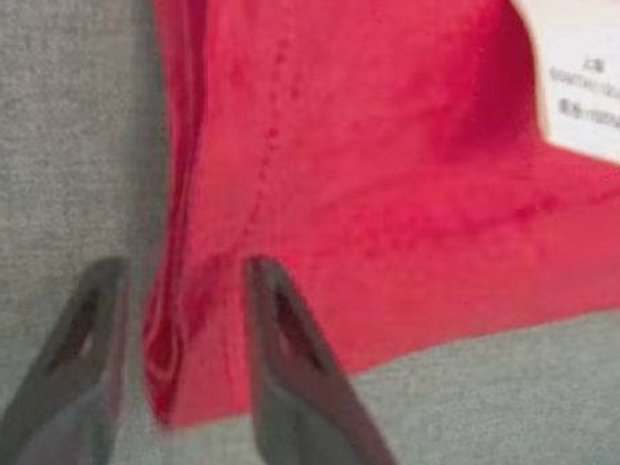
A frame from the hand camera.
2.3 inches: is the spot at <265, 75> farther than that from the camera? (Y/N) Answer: Y
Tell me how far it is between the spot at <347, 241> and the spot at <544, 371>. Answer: Around 6.9 centimeters
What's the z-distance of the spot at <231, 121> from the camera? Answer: Around 11.4 centimeters
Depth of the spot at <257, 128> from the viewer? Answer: Around 11.7 centimeters
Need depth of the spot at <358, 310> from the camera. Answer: Around 14.0 centimeters
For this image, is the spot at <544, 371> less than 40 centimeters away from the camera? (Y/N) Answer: Y
